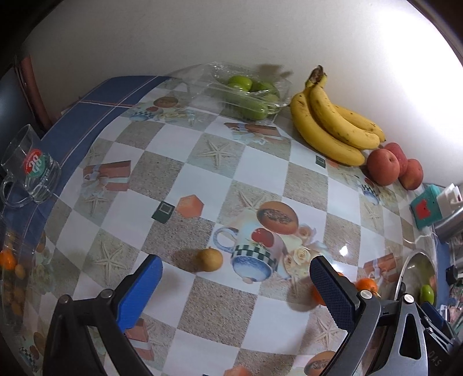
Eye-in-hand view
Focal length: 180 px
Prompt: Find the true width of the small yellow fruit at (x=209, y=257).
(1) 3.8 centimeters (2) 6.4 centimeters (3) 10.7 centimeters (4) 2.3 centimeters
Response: 4

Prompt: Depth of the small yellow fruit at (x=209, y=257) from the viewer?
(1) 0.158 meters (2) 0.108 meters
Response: 1

